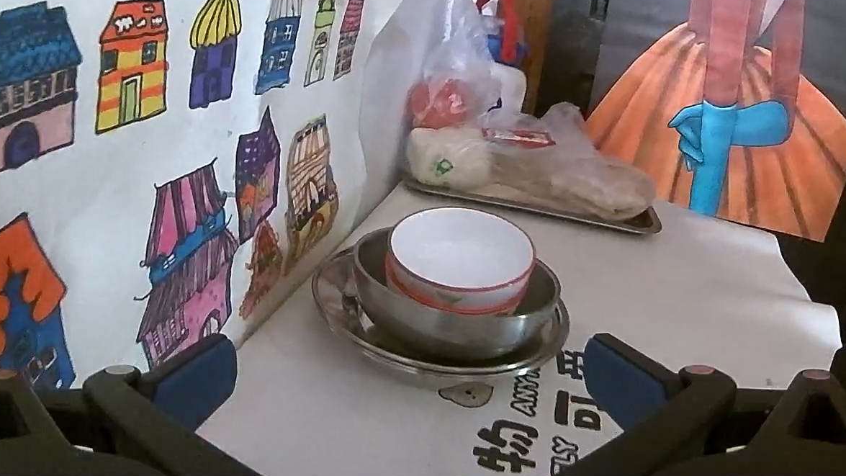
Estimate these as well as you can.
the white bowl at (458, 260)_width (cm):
8.3
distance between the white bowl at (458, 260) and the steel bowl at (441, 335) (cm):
5.0
